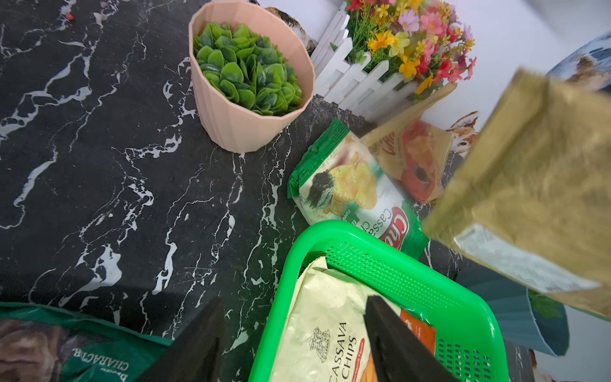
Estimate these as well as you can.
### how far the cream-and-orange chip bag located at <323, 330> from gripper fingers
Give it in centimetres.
20.8 cm

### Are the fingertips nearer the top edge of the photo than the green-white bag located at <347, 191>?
Nope

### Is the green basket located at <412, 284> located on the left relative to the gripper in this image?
Nope

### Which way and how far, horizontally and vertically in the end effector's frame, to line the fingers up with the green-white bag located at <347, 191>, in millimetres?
Right by 82 mm, down by 82 mm

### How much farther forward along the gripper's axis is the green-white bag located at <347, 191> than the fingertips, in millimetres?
256 mm

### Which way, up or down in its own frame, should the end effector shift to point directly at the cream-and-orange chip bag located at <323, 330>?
Down

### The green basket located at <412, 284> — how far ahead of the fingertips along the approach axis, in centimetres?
15.1 cm

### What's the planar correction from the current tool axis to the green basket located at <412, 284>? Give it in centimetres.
Right by 16.3 cm, down by 16.6 cm

